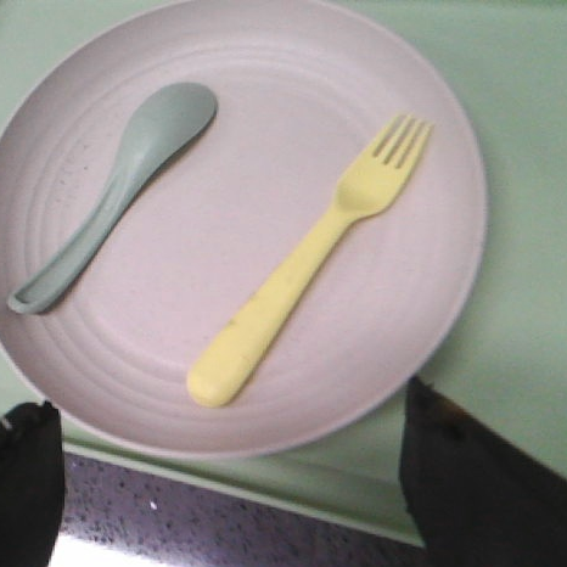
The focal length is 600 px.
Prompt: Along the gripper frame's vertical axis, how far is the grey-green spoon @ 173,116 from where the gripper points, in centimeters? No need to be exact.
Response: up by 4

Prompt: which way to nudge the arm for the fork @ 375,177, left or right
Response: right

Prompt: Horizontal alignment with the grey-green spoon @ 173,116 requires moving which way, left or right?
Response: left

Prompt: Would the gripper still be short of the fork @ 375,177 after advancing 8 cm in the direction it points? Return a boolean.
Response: True

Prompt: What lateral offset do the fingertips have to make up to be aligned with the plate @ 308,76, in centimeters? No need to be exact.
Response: right by 4

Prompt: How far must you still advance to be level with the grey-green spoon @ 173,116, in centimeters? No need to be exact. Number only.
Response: 21

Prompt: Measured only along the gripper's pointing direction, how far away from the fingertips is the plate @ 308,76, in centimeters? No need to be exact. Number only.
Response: 22

